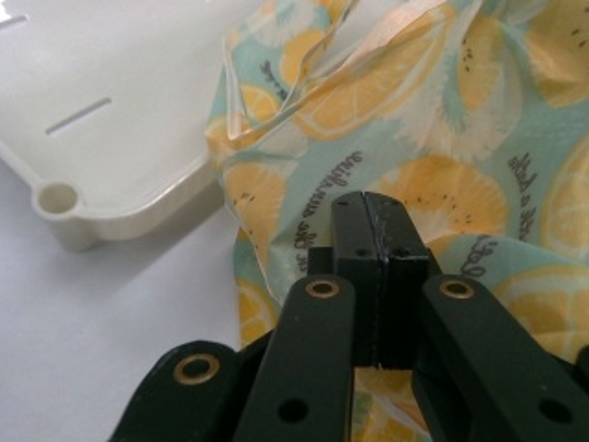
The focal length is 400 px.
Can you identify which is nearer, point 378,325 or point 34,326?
point 378,325

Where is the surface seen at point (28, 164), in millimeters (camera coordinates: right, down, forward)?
(-120, -25, 189)

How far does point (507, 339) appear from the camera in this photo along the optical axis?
0.058 metres

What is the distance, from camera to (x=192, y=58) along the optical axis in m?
0.243

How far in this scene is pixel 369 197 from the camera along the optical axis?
0.112 m

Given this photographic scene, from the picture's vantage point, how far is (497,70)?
10.4 centimetres

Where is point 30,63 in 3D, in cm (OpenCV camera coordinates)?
(-13.4, -8.0, 21.2)

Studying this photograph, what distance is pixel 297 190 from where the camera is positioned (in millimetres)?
121

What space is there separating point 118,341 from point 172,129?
11.0cm

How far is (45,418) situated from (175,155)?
0.127 metres

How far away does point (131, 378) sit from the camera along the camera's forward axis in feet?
0.557

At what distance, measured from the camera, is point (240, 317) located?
0.186 metres

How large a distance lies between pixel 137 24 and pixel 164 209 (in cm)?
13.0

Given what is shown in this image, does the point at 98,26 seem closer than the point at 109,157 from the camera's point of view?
No

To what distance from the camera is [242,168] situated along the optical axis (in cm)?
13.4

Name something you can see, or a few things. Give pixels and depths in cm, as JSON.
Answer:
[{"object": "bag", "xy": [450, 120], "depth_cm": 11.3}]

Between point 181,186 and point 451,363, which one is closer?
point 451,363

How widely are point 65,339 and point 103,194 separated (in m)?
0.066
